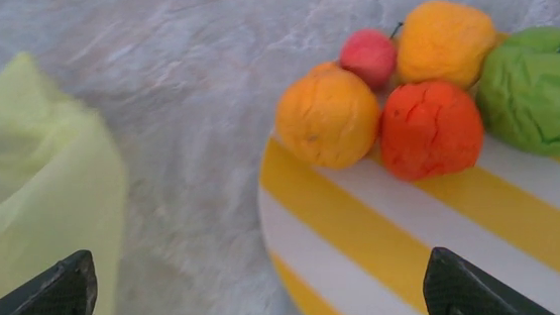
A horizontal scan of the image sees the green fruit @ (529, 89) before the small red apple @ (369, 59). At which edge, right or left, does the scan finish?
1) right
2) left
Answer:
2
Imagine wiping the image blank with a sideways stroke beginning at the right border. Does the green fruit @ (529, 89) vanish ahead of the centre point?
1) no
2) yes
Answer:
2
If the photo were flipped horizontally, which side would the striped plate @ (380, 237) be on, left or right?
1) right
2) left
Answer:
2
